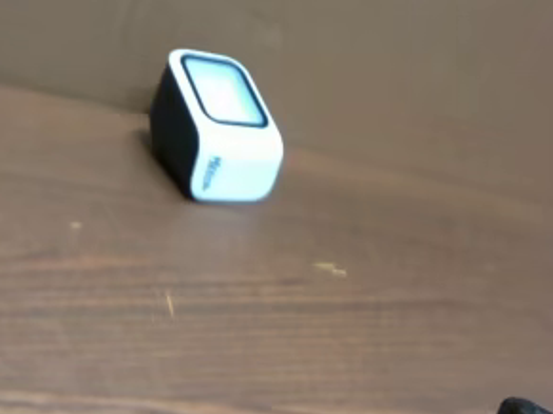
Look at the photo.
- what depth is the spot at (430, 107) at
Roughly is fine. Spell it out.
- seventy-eight centimetres
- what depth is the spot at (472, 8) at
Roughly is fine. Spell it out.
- seventy-three centimetres
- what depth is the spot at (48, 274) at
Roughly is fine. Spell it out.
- thirty-six centimetres
